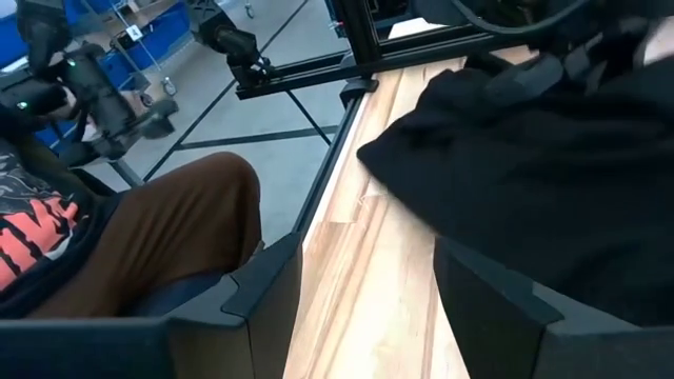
Centering the tool tip on the black garment at pixel (537, 178) calls for a sideways translation of 0.158 m right.
Projected onto the approach axis, the distance from the fingertips to the black garment at pixel (537, 178) comes to 0.178 m.
